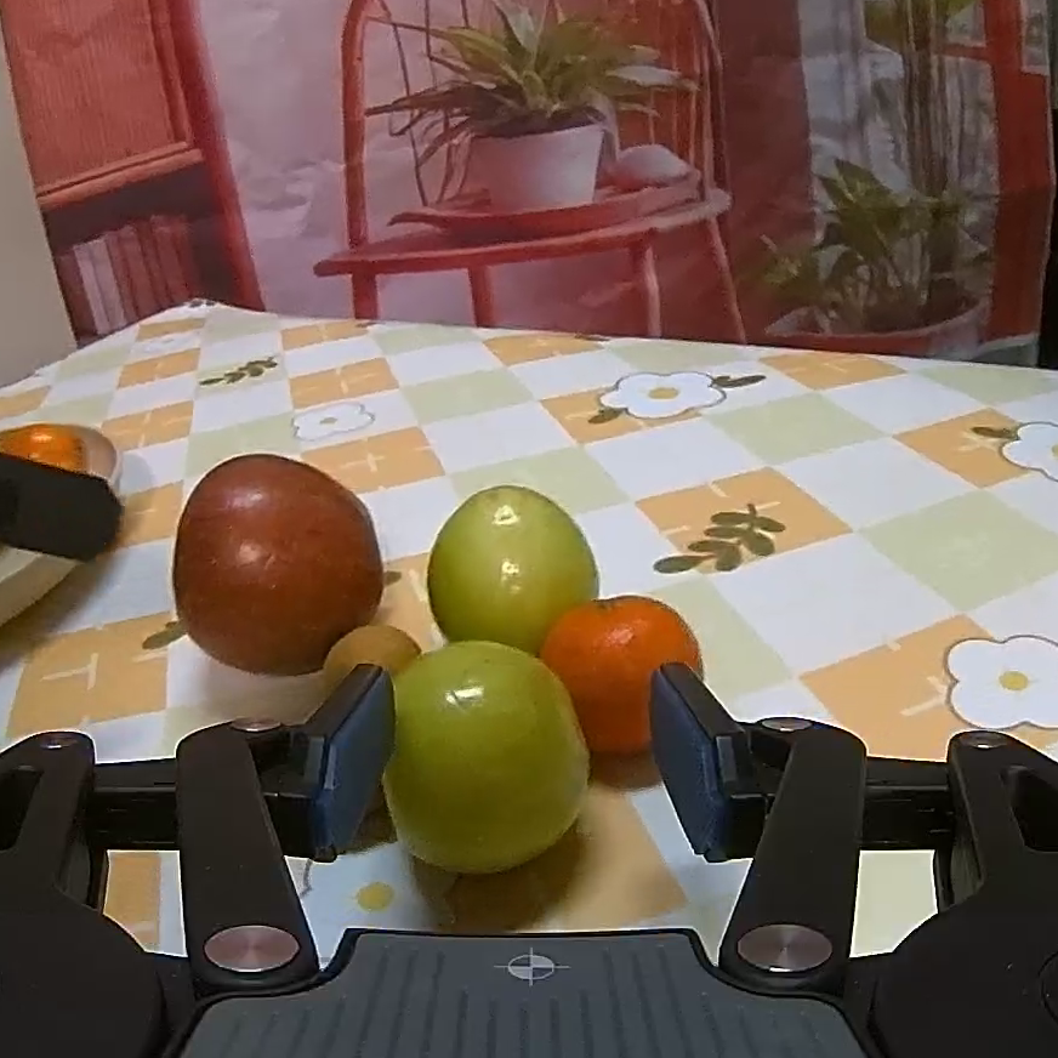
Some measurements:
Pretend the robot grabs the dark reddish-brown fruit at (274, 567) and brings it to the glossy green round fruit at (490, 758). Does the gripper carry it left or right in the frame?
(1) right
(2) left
1
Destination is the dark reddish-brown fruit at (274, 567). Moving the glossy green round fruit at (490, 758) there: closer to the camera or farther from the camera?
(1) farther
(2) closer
1
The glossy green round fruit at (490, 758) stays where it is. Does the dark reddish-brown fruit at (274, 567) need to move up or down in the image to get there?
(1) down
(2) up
1
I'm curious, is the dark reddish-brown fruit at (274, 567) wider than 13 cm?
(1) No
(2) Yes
1
